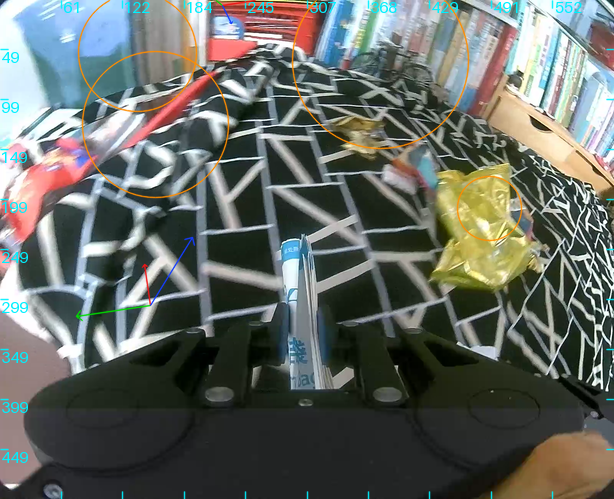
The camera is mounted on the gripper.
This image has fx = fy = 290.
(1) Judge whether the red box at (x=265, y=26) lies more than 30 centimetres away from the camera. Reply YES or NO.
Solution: YES
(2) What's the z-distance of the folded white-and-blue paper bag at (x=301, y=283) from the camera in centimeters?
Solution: The camera is 13.7 centimetres from the folded white-and-blue paper bag at (x=301, y=283).
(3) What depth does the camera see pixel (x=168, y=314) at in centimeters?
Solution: Approximately 21.4 centimetres.
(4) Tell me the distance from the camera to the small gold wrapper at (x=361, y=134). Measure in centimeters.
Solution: The small gold wrapper at (x=361, y=134) sits about 32.8 centimetres away.
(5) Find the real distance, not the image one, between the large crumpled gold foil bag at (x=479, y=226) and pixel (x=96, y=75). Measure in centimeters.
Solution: Best guess: 50.2 centimetres.
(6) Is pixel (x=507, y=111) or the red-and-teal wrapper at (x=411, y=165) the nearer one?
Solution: The red-and-teal wrapper at (x=411, y=165) is the nearer one.
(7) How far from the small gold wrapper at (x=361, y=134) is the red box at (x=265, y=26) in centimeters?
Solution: Just about 33.1 centimetres.
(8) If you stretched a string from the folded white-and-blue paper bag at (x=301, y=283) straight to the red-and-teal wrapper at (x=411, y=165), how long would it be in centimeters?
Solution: About 22.1 centimetres apart.
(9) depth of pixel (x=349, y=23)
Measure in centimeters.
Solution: Estimated at 41.3 centimetres.
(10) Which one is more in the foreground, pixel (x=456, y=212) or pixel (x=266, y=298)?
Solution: Going with pixel (x=266, y=298).
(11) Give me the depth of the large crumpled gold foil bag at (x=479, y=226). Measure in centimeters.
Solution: Roughly 27.0 centimetres from the viewpoint.
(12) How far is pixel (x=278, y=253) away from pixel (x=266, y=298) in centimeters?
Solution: I'd say 4.4 centimetres.
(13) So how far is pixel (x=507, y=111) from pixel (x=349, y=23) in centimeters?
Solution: Around 36.2 centimetres, point to point.
